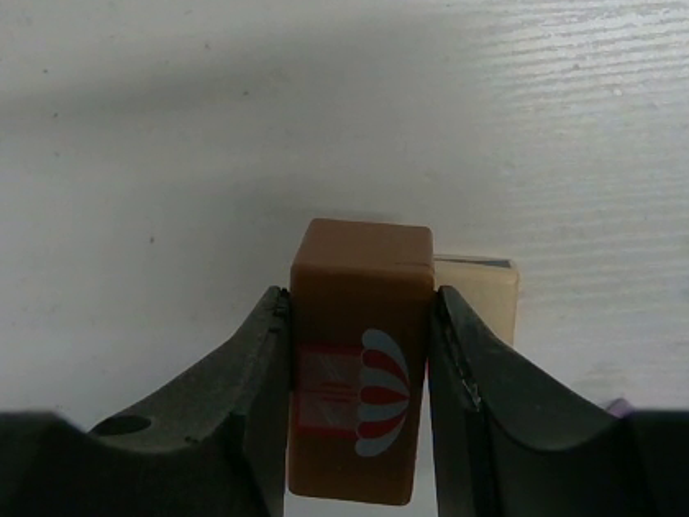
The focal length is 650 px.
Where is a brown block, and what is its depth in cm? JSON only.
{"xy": [363, 276], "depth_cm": 12.7}
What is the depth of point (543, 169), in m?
0.175
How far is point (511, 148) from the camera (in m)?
0.175
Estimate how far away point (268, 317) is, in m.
0.122
